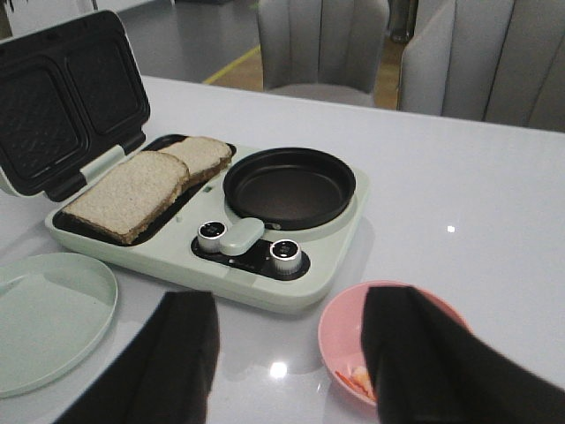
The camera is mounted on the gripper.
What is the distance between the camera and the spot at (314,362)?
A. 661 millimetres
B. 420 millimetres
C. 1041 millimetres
B
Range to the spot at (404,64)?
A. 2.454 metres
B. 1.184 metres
B
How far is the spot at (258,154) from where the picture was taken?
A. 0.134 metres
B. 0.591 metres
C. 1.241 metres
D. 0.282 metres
B
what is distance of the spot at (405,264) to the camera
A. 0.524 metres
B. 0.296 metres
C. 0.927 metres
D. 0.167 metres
A
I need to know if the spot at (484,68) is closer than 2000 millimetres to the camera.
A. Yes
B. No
A
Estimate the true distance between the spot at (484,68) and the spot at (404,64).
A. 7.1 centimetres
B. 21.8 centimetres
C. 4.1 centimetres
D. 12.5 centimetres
B
